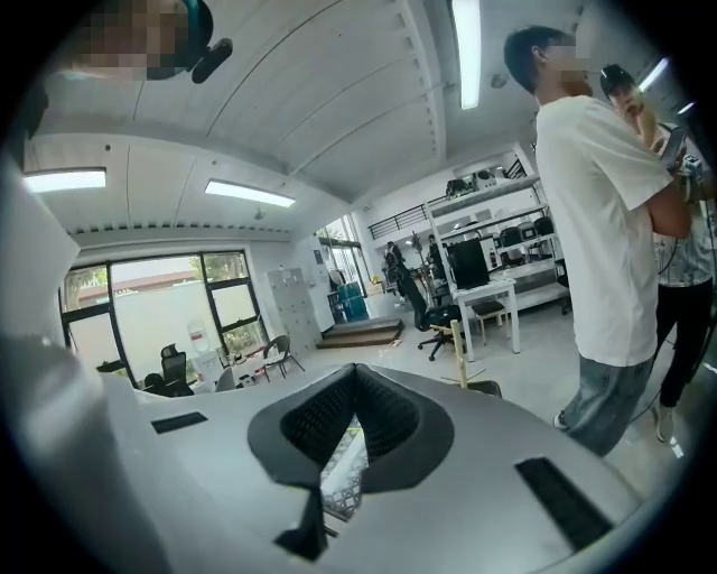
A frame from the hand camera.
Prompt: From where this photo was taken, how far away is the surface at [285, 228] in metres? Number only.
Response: 3.64

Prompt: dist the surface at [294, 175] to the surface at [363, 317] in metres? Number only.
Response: 3.25

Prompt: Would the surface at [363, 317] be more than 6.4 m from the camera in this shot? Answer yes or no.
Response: no

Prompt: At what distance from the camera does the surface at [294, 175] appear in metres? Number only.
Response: 1.86

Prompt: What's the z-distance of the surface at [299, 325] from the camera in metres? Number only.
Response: 3.18

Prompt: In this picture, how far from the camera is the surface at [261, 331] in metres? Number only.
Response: 3.16

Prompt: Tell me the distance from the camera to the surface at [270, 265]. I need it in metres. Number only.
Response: 3.40

